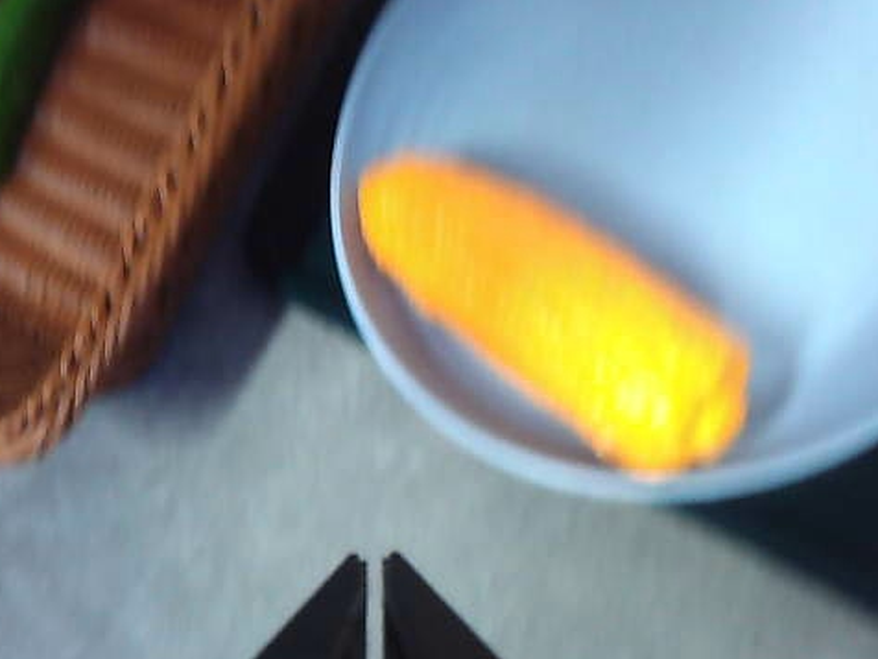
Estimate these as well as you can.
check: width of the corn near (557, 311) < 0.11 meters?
yes
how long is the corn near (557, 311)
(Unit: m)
0.138 meters
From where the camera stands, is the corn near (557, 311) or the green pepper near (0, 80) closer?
the corn
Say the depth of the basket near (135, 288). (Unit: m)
0.265 meters
